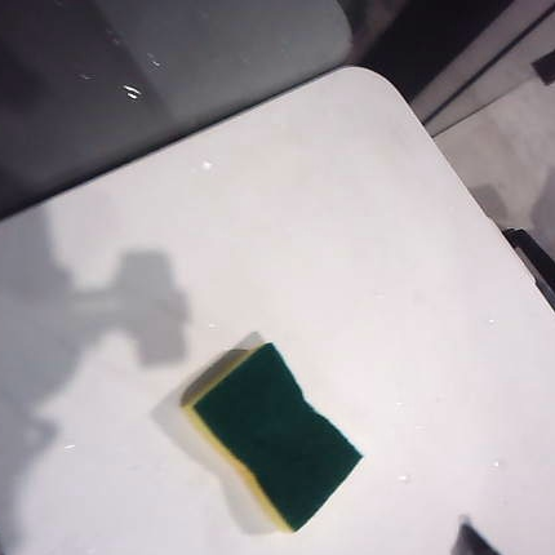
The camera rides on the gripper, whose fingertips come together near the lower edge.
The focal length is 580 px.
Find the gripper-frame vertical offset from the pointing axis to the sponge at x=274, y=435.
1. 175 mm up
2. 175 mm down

2. 175 mm down

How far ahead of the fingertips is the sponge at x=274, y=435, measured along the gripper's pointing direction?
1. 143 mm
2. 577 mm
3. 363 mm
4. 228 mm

4. 228 mm

